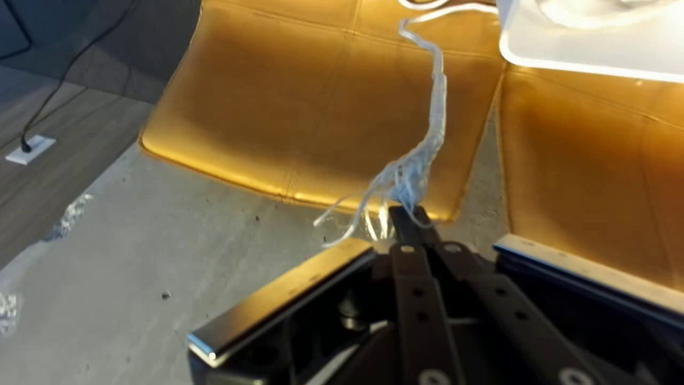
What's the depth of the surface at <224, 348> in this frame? 3.3 inches
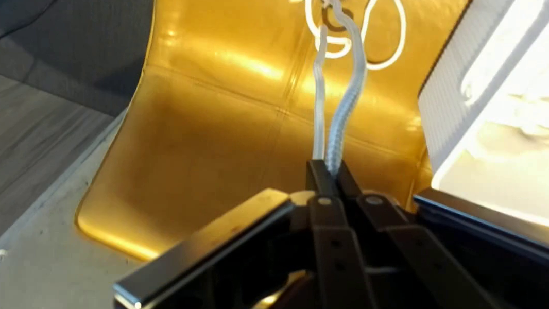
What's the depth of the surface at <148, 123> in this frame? 19.3 inches
